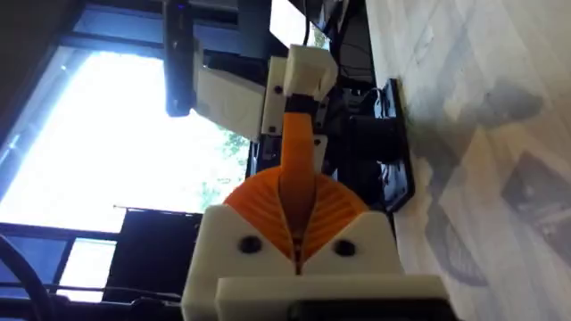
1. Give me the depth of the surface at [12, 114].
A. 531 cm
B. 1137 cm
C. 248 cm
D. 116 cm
C
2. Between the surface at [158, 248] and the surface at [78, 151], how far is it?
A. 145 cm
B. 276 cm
A
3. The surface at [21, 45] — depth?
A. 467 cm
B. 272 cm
B
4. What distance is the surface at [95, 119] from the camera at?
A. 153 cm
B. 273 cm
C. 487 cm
B
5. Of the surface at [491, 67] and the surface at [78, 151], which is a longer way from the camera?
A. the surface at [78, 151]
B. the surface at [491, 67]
A
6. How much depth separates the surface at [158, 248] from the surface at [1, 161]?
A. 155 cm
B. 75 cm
B
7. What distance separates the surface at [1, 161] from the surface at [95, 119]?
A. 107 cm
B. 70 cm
B
